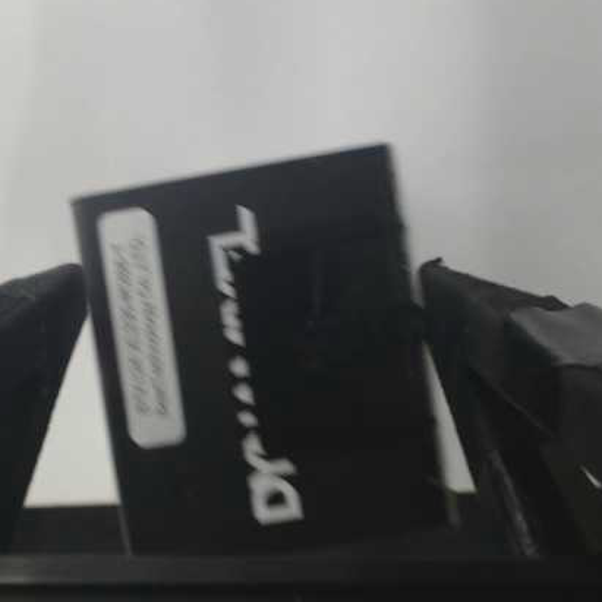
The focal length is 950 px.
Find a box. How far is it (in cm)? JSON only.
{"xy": [261, 355], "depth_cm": 14.7}
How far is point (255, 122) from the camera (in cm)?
20.5
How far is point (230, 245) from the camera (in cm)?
14.7
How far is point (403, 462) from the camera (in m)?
0.15
